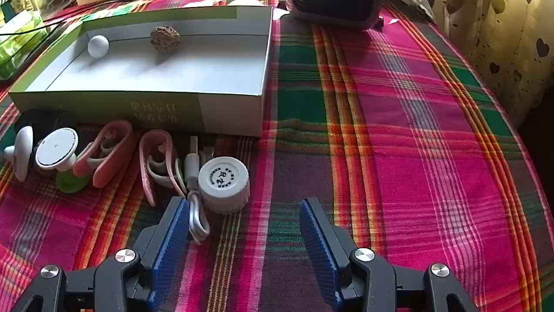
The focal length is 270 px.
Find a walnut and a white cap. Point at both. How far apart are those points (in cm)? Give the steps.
Walnut: pixel (165, 35), depth: about 23.9 cm
White cap: pixel (223, 179), depth: about 13.7 cm
Offset across the image: about 13.5 cm
Depth offset = 23.9 - 13.7 = 10.2 cm
Distance = sqrt(offset across the image^2 + depth offset^2) = sqrt(13.5^2 + 10.2^2) = 16.9 cm
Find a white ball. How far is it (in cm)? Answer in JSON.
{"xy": [98, 46], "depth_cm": 25.7}
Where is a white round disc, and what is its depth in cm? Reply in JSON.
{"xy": [57, 149], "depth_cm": 13.9}
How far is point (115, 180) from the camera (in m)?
0.160
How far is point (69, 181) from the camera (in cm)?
15.3
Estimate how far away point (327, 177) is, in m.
0.155
